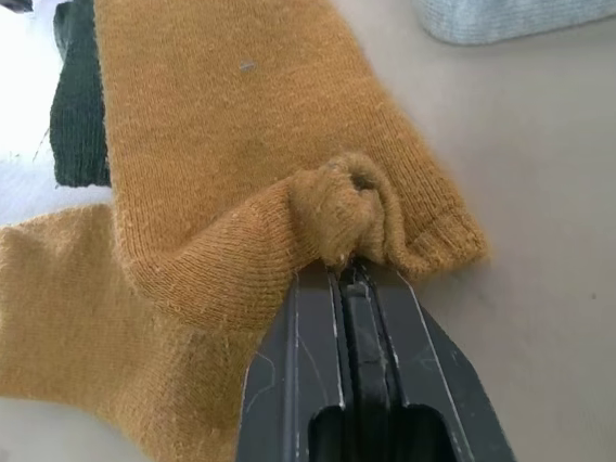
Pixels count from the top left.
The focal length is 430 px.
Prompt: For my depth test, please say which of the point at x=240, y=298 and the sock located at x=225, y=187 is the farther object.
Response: sock located at x=225, y=187

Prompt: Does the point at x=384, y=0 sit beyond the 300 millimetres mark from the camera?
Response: No

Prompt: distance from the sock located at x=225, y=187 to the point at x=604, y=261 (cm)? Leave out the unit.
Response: 8.9

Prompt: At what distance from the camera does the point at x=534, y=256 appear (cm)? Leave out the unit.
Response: 9.8

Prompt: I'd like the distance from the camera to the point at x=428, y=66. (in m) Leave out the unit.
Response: 0.128

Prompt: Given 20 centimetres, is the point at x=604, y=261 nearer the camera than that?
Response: Yes

